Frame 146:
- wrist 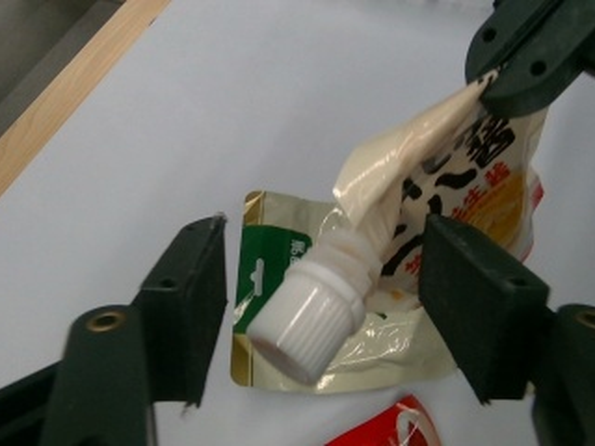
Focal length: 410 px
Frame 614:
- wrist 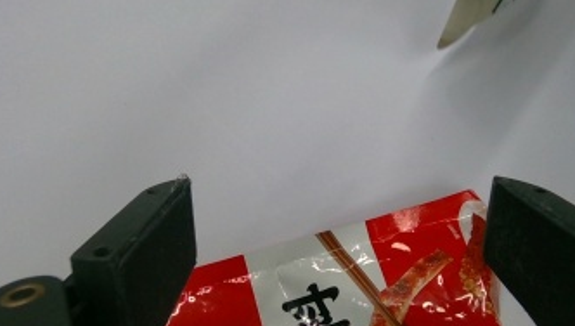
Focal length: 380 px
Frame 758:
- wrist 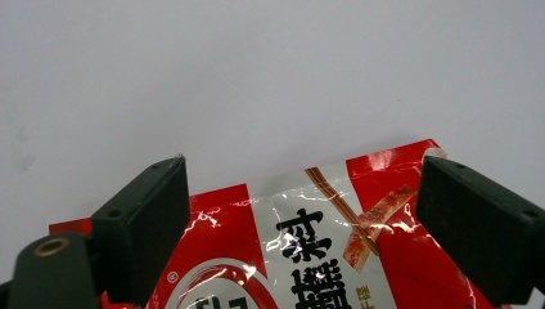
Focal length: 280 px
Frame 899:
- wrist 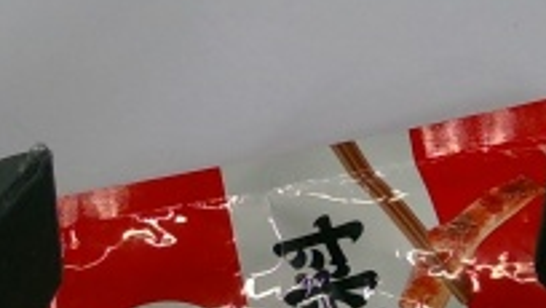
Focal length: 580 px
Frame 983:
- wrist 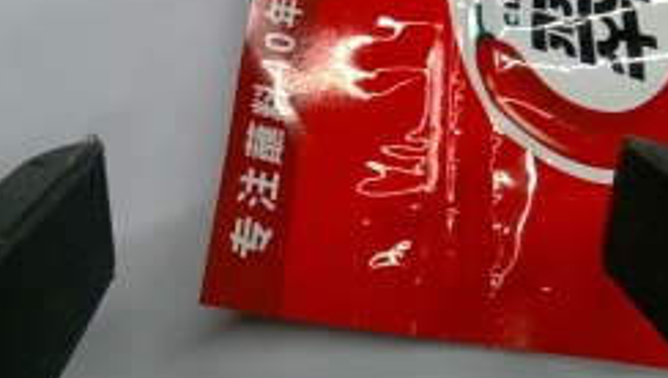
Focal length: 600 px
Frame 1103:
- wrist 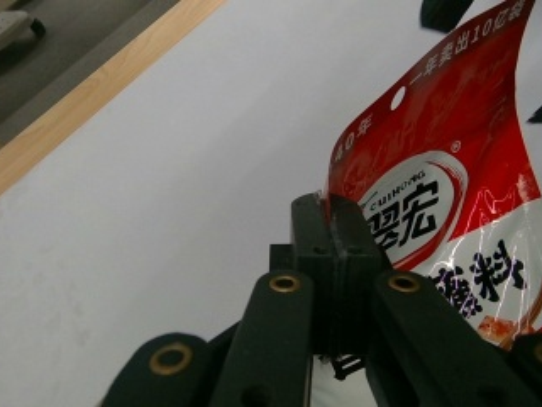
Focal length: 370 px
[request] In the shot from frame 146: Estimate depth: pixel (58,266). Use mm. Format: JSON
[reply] {"answer_mm": 305}
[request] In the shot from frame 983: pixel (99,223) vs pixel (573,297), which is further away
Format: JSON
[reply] {"answer": "pixel (573,297)"}
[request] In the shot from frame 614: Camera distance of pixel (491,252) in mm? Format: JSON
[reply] {"answer_mm": 95}
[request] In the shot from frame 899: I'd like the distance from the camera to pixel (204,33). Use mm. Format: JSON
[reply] {"answer_mm": 209}
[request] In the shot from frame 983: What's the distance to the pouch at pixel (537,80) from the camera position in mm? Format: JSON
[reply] {"answer_mm": 131}
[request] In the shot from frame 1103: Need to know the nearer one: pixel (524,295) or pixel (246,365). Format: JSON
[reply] {"answer": "pixel (246,365)"}
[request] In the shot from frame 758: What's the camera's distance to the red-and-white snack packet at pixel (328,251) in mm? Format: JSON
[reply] {"answer_mm": 145}
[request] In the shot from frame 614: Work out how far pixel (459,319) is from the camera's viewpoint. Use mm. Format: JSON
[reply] {"answer_mm": 144}
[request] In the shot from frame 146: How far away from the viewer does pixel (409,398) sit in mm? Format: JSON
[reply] {"answer_mm": 219}
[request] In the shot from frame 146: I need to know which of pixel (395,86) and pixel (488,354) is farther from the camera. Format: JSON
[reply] {"answer": "pixel (395,86)"}
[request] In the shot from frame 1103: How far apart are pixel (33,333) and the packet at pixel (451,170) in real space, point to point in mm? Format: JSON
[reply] {"answer_mm": 312}
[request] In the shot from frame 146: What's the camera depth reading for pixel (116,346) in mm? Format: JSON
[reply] {"answer_mm": 62}
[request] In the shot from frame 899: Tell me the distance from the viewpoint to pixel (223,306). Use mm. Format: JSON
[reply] {"answer_mm": 166}
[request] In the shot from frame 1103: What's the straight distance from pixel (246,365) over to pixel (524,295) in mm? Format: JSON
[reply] {"answer_mm": 172}
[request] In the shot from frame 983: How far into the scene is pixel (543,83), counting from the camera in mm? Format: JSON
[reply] {"answer_mm": 131}
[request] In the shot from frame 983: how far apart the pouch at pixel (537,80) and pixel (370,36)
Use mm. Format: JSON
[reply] {"answer_mm": 38}
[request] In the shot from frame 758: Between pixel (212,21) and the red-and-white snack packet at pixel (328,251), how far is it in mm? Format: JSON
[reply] {"answer_mm": 188}
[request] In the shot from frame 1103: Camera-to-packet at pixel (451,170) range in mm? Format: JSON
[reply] {"answer_mm": 156}
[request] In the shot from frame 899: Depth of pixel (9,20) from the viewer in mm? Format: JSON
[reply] {"answer_mm": 212}
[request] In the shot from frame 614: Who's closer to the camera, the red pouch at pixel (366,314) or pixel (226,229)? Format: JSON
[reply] {"answer": "red pouch at pixel (366,314)"}
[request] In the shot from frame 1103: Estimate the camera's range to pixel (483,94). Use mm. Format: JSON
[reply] {"answer_mm": 132}
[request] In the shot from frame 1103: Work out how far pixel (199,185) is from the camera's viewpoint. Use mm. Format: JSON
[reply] {"answer_mm": 317}
